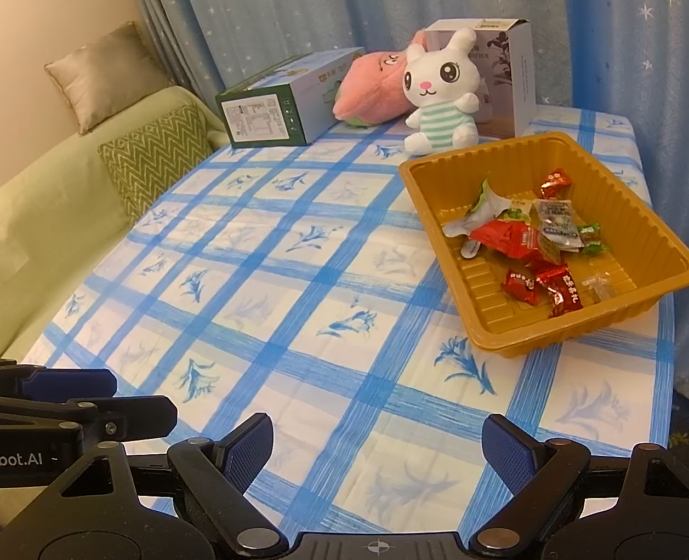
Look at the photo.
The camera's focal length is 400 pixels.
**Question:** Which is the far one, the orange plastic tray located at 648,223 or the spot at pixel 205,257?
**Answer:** The spot at pixel 205,257.

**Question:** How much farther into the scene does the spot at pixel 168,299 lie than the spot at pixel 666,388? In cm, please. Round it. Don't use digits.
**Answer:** Twenty-six centimetres.

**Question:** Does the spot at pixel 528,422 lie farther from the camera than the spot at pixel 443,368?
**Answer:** Nope.

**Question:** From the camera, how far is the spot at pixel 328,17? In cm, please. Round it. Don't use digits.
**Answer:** Ninety centimetres.

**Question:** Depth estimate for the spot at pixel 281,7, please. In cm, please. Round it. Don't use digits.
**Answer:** One hundred centimetres.

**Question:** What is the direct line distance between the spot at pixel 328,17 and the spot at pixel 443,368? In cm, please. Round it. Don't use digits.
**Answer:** Ninety-five centimetres.

